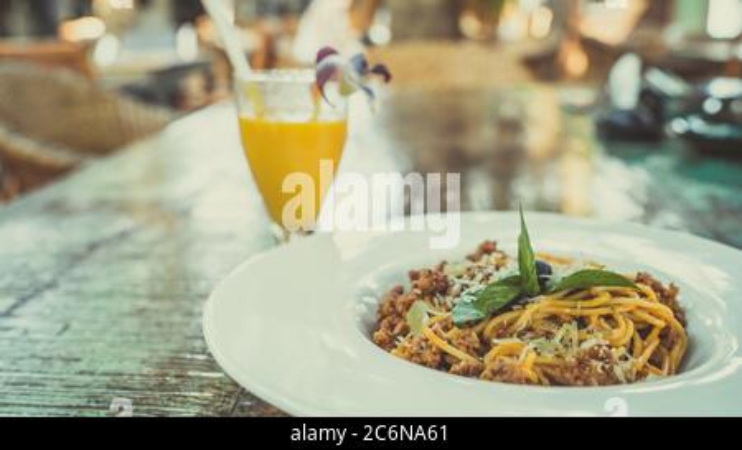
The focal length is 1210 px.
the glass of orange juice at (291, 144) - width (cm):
7.9
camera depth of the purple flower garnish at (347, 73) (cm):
87.1
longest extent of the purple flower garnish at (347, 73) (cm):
5.4
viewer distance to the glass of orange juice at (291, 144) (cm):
92.9
